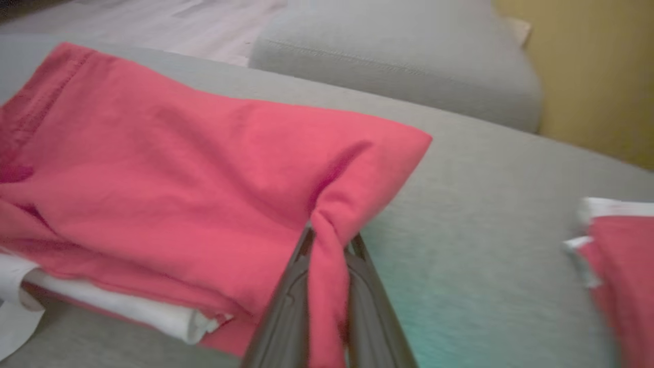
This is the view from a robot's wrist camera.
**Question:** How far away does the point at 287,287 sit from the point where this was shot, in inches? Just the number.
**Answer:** 2.7

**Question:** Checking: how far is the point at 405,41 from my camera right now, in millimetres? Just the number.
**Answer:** 464

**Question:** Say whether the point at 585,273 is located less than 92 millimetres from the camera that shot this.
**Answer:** No

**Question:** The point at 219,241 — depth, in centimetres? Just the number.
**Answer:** 10.1

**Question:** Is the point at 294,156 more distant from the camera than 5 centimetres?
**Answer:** Yes

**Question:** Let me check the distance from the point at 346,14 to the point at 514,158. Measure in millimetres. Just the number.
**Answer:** 476

